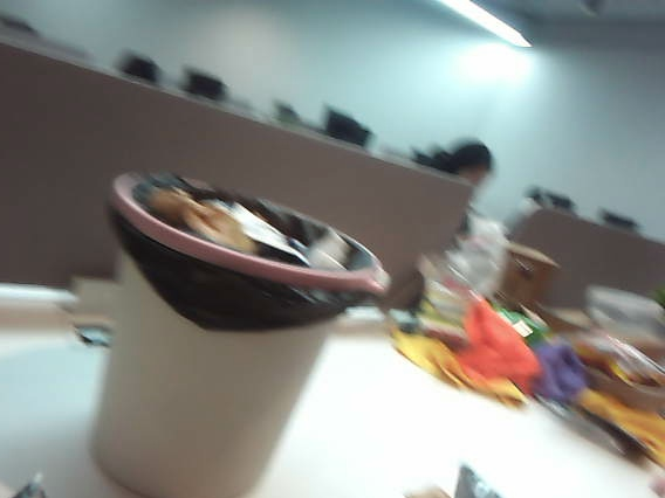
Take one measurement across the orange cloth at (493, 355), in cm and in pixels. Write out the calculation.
Actual size ≈ 17.7 cm
Endpoints: (464, 326), (530, 392)
Size in the image = √((530 - 464)² + (392 - 326)²) = 93 px
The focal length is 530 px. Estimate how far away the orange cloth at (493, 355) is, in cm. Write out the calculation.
Depth = focal length × actual size / size in the image = 530 × 17.7 / 93 = 100.9 cm
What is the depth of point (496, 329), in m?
1.022
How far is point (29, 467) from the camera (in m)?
0.483
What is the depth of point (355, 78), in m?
3.977
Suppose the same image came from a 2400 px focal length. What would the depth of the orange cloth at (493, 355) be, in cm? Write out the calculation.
Depth = focal length × actual size / size in the image = 2400 × 17.7 / 93 = 456.8 cm
